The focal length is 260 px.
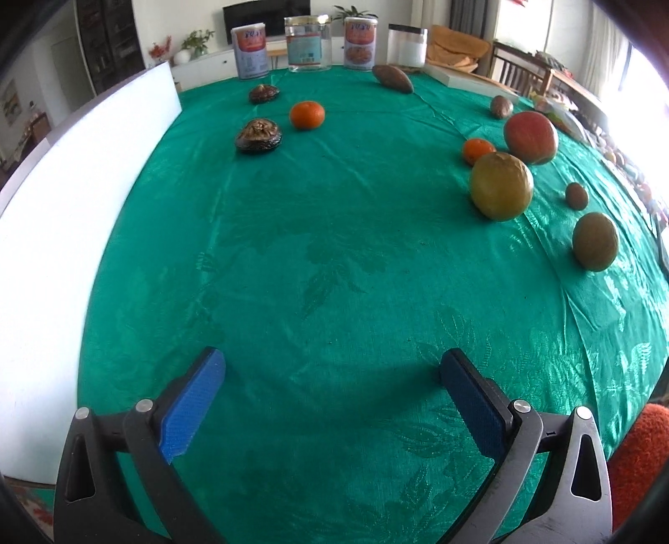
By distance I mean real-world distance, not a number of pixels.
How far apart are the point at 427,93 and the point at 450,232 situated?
32.8 centimetres

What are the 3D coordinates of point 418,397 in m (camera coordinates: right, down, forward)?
(0.039, 0.054, 0.102)

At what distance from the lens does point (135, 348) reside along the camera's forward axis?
111 millimetres

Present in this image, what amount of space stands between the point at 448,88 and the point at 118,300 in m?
0.579

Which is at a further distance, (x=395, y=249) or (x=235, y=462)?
(x=395, y=249)

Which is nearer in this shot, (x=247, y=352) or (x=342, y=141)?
(x=247, y=352)

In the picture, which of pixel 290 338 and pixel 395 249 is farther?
pixel 395 249

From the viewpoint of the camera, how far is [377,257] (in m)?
0.142

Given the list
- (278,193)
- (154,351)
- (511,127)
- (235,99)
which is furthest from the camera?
(235,99)

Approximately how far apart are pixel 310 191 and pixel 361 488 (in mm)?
176

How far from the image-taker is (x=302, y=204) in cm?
16.6

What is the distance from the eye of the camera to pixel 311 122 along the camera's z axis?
0.216 metres

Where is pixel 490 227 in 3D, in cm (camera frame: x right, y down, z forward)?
(11.3, -3.5, 15.6)

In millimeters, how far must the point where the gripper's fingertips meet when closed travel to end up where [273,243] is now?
66

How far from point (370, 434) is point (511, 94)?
26.40 inches

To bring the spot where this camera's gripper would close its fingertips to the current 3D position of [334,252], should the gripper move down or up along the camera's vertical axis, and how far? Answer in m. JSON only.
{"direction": "up", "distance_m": 0.048}

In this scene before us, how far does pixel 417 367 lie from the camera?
109 mm

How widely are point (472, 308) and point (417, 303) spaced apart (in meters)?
0.032

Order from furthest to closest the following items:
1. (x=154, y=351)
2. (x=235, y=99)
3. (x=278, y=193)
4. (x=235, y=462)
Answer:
(x=235, y=99) > (x=278, y=193) > (x=154, y=351) > (x=235, y=462)

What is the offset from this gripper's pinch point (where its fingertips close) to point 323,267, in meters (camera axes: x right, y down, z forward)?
(-0.004, -0.040, 0.008)

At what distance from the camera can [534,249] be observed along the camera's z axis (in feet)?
0.481

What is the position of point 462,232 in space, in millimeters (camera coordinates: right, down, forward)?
(87, -30, 153)

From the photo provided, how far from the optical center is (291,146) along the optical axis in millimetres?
209

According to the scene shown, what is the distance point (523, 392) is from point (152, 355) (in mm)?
198

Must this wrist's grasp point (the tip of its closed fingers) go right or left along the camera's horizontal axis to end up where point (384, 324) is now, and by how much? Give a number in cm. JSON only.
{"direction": "right", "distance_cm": 2.6}

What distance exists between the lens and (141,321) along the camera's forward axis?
0.394 ft

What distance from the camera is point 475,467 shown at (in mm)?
80
